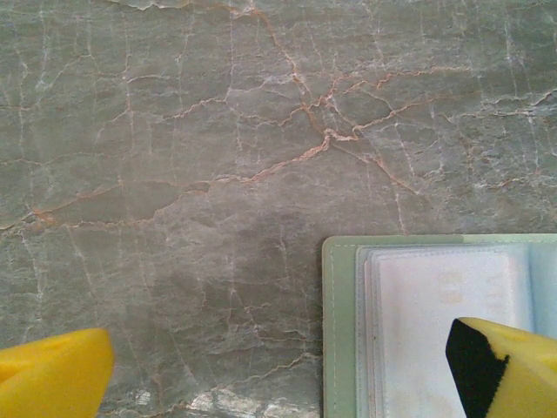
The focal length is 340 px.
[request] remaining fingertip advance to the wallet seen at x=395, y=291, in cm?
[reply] About 4.0 cm.
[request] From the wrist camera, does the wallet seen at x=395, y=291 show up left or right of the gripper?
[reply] Pretty sure it's right.
